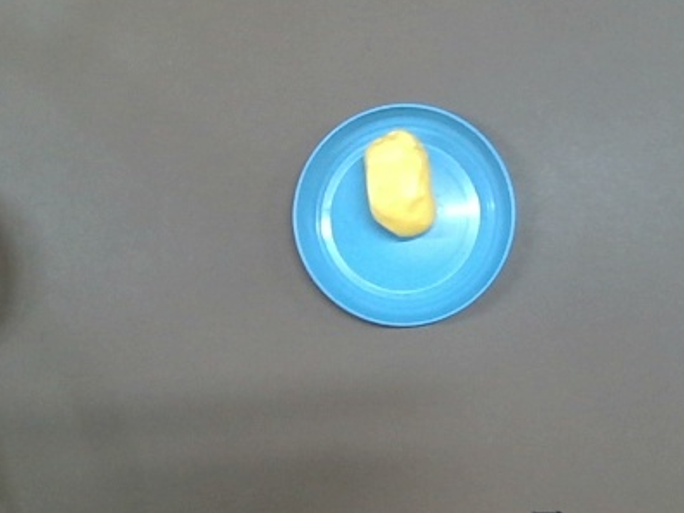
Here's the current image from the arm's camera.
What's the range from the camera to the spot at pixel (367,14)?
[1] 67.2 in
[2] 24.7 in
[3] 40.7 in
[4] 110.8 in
[2]
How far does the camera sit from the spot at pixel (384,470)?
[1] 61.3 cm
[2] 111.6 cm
[1]
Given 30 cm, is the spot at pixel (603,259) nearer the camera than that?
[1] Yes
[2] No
[2]
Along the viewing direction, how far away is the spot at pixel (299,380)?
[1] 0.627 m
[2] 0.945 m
[1]
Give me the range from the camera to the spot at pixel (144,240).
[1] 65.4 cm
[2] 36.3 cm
[1]
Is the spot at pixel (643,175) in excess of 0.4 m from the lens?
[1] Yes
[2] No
[1]
